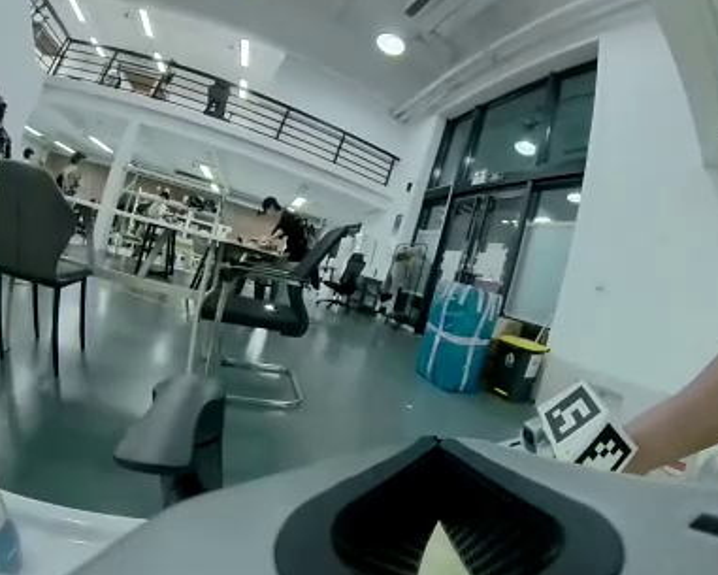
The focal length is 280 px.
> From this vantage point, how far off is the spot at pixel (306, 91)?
586 cm.
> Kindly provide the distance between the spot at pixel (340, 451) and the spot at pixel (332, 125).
646 cm.
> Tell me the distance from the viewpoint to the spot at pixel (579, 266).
216 cm.
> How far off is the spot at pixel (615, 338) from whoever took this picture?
172 cm.
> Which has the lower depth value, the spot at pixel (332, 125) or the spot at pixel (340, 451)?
The spot at pixel (340, 451).
